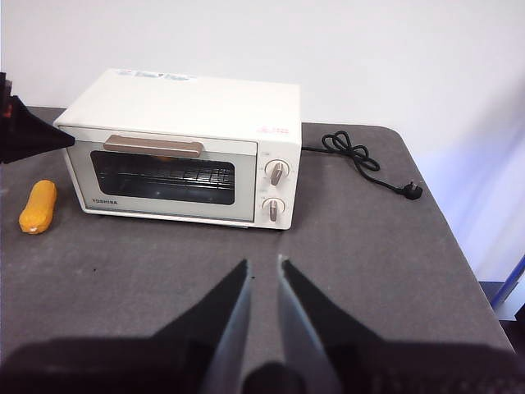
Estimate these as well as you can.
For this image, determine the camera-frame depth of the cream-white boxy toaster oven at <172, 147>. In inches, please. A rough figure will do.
around 21in

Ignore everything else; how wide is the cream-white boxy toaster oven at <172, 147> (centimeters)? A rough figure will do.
around 33cm

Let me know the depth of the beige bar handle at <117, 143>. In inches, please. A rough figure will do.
around 21in

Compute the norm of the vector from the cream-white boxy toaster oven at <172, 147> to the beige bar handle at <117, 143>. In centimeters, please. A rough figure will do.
around 8cm

